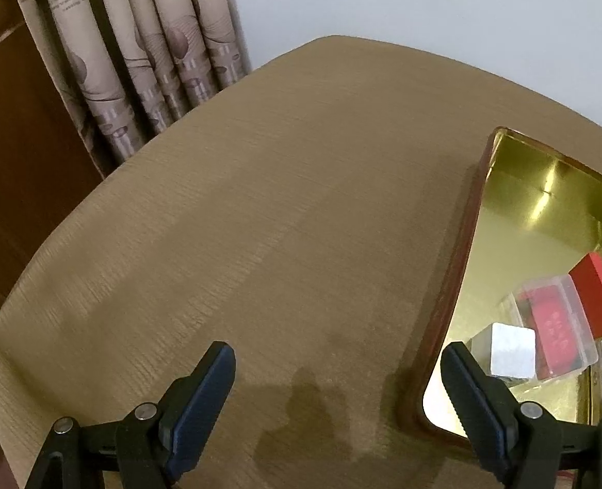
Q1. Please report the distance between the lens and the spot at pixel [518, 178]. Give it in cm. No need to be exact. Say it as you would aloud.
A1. twenty-two centimetres

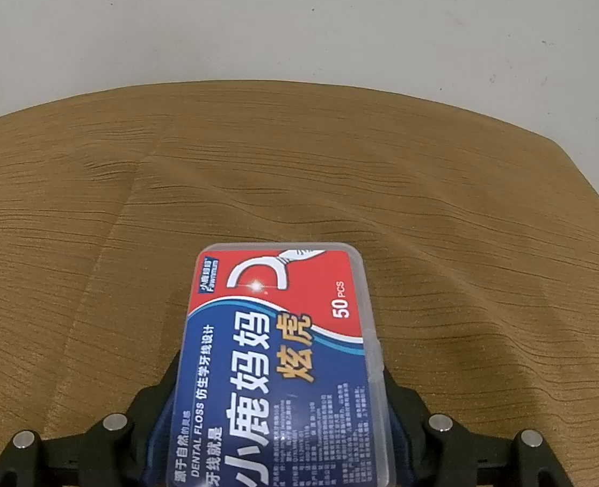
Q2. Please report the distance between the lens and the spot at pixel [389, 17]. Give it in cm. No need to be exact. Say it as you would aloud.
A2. twenty-nine centimetres

